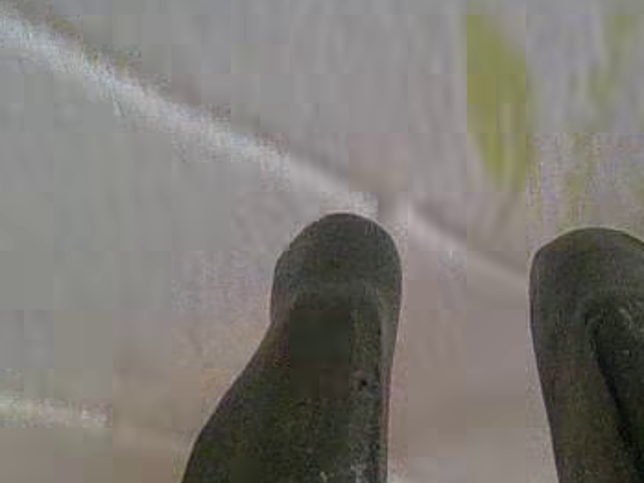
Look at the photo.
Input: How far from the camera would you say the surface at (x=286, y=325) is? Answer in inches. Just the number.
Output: 2.9
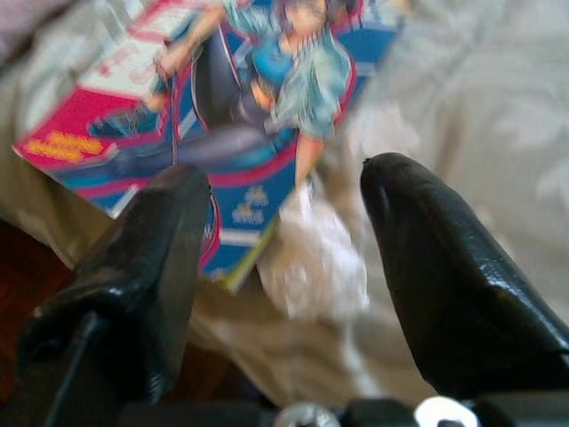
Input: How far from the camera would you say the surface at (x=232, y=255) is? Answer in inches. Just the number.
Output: 6.4
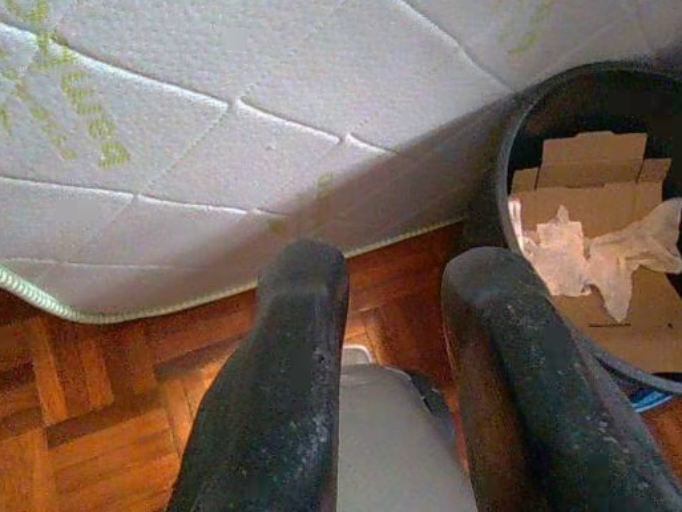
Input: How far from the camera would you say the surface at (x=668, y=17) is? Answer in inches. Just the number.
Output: 16.0
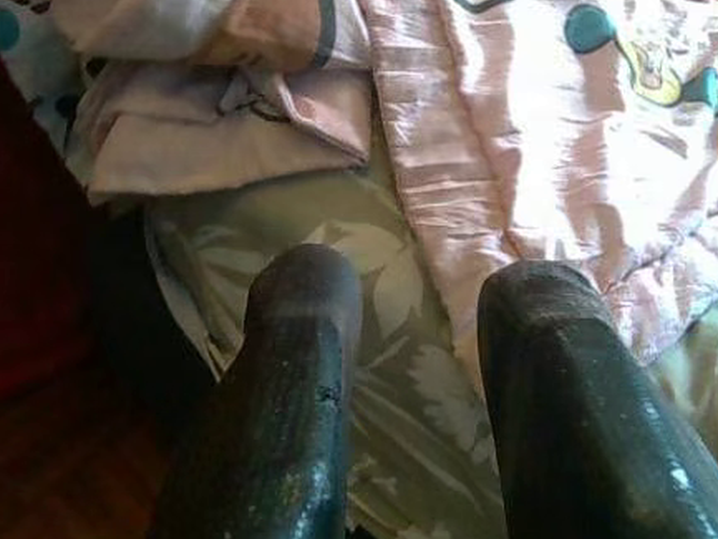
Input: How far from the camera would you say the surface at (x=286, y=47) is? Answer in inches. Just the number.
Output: 14.8
